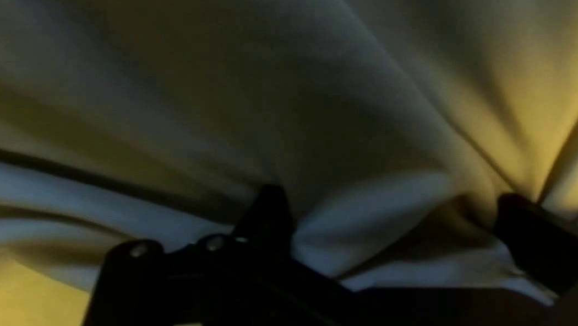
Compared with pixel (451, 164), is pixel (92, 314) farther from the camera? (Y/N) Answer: N
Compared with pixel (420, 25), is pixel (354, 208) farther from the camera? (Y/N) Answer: Y
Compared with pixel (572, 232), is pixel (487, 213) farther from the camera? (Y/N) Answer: Y
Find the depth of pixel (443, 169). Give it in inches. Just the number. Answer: 5.1
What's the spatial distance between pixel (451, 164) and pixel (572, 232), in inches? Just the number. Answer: 1.5
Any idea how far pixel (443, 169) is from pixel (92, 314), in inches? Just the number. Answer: 4.1
